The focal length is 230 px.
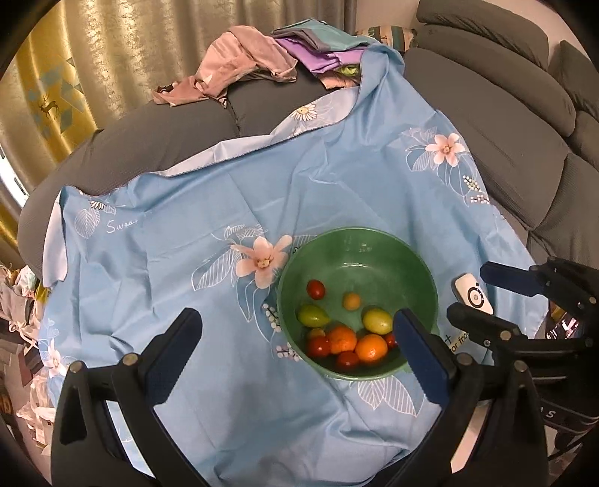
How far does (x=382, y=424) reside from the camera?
226 mm

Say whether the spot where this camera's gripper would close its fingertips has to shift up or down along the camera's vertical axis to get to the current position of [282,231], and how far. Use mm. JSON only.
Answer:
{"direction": "up", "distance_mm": 58}

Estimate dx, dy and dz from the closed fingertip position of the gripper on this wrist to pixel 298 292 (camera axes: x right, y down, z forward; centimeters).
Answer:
(-0.2, 3.4, 19.6)

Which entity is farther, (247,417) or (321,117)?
(321,117)

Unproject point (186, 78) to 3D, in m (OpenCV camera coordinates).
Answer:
(-0.328, -0.481, 0.471)

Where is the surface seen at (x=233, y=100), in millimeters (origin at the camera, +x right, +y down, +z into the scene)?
(-170, -368, 487)

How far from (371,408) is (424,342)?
0.252 metres

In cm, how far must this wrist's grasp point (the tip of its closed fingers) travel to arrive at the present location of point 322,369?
13.5

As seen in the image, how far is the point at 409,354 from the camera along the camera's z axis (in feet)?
0.282

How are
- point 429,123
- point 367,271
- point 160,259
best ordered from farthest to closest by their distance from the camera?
point 429,123
point 160,259
point 367,271

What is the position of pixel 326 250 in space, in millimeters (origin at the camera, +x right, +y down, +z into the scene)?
(39, 9, 335)

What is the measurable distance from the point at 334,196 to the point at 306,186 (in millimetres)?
62

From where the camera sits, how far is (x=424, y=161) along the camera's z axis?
528 millimetres

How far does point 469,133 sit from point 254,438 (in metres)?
0.842

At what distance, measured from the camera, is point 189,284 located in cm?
33.4

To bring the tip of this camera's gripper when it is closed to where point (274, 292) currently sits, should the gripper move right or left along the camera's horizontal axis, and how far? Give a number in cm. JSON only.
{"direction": "left", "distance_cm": 3.6}

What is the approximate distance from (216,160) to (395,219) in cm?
43.1

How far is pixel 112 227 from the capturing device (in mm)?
425

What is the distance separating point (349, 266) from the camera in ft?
1.177

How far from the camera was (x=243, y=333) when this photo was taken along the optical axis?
0.319 m

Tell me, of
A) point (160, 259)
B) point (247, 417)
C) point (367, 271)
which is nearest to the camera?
point (247, 417)

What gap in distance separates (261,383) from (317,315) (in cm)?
12.8

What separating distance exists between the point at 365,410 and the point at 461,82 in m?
0.899

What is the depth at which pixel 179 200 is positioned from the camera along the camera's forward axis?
0.486 meters

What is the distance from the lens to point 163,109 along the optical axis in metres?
0.426

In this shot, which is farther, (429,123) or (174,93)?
(429,123)

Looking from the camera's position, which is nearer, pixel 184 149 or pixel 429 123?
pixel 184 149
